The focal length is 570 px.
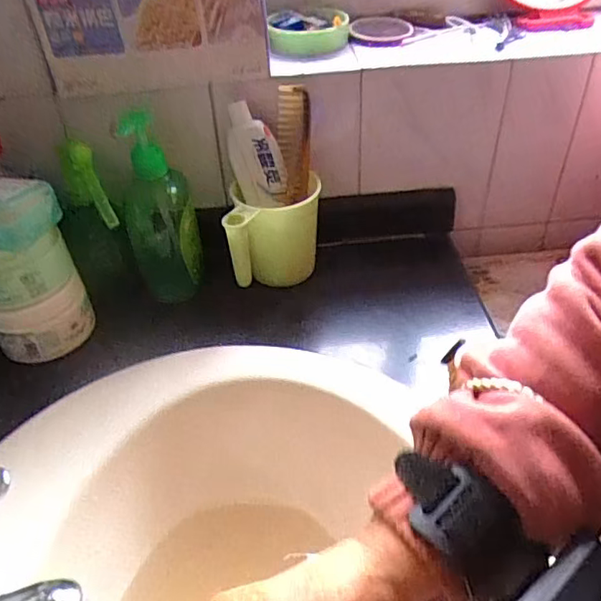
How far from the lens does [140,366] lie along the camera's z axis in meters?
0.516

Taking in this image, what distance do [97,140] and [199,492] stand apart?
1.162 ft

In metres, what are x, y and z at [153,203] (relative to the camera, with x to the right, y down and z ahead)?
(-0.136, -0.090, 0.525)

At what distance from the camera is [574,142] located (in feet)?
2.027

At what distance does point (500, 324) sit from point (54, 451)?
0.436m

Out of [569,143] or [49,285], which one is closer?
[49,285]

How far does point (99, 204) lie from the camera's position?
0.506 metres

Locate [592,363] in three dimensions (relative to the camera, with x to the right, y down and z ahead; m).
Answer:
(0.133, 0.029, 0.259)

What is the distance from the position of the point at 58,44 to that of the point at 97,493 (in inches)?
15.17

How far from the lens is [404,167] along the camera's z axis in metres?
0.614

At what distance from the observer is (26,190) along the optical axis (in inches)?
17.75

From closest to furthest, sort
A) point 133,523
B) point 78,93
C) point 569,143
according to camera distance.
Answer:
1. point 133,523
2. point 78,93
3. point 569,143

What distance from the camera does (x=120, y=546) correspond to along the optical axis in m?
0.445

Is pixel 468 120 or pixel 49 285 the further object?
pixel 468 120

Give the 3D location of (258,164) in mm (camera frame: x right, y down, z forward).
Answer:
(-41, -134, 562)

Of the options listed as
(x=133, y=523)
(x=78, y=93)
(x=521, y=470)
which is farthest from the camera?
(x=78, y=93)

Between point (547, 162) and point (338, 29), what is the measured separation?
270 mm

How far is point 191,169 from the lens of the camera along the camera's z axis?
0.586 meters

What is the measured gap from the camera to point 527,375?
0.264 meters

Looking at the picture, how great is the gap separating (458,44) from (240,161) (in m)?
0.279

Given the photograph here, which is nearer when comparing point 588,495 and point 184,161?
point 588,495

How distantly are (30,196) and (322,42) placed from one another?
32.6 cm

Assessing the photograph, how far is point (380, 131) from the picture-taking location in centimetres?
58.3
